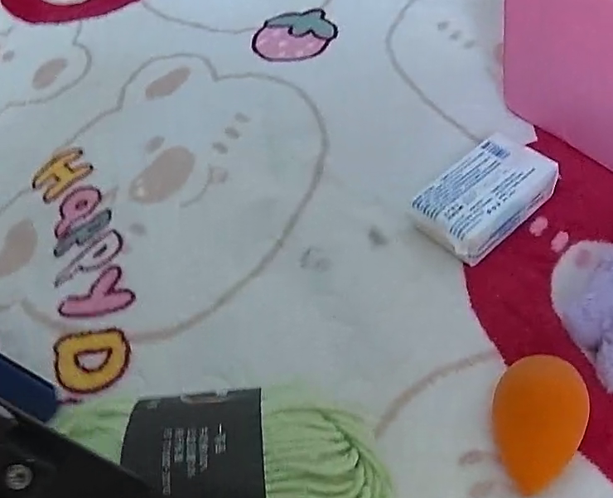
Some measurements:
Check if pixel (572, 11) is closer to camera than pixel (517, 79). yes
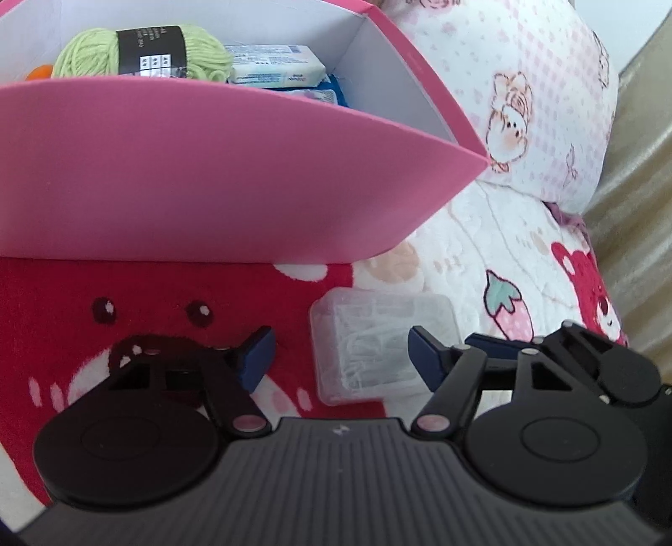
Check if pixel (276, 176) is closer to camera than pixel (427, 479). no
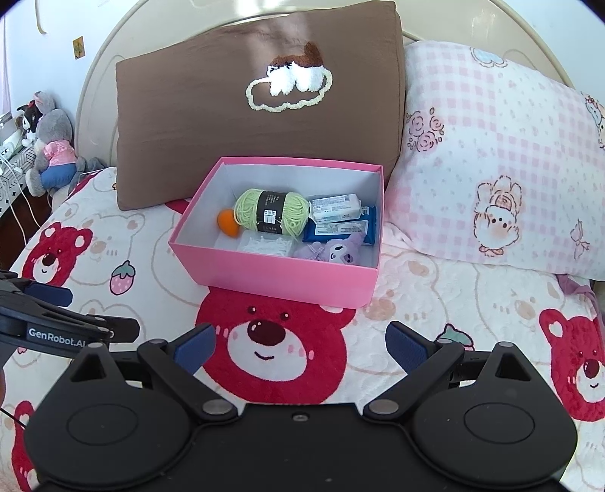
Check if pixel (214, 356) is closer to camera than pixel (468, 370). no
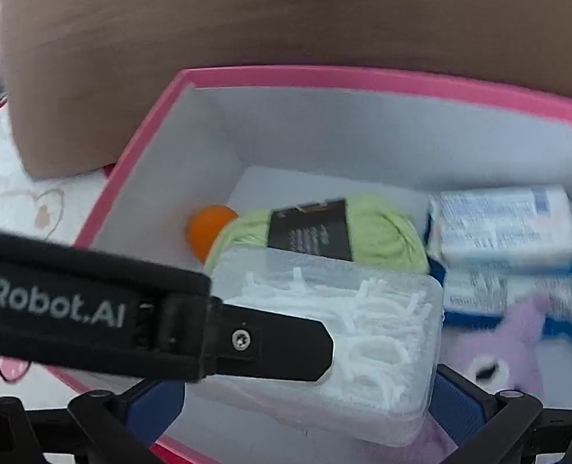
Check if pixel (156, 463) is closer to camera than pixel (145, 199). yes
